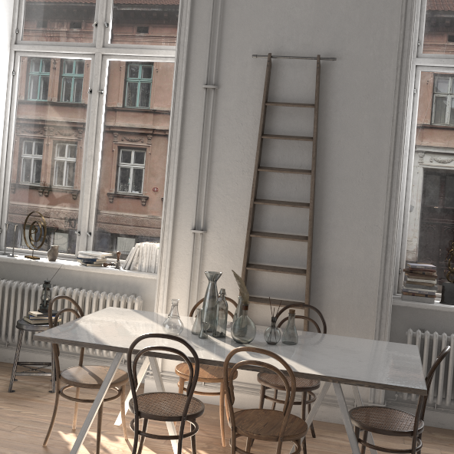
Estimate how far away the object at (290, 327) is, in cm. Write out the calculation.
Endpoints: (290, 308), (290, 345)
Actual span ≈ 22.7 cm
Span in the image = 345 - 308 = 37 px
Focal length ≈ 680 px
Depth = focal length · actual span / span in the image = 680 · 22.7 / 37 = 417.2 cm
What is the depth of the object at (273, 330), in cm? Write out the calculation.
Endpoints: (271, 299), (265, 340)
Actual span ≈ 25.4 cm
Span in the image = √((271 - 265)² + (340 - 299)²) = 41 px
Depth = focal length · actual span / span in the image = 680 · 25.4 / 41 = 421.3 cm
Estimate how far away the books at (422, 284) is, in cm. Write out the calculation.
Endpoints: (403, 284), (436, 283)
Actual span ≈ 26.1 cm
Span in the image = √((436 - 403)² + (284 - 283)²) = 33 px
Depth = focal length · actual span / span in the image = 680 · 26.1 / 33 = 537.8 cm
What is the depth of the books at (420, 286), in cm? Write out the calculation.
Endpoints: (403, 287), (436, 285)
Actual span ≈ 26.4 cm
Span in the image = √((436 - 403)² + (287 - 285)²) = 33 px
Depth = focal length · actual span / span in the image = 680 · 26.4 / 33 = 544.0 cm
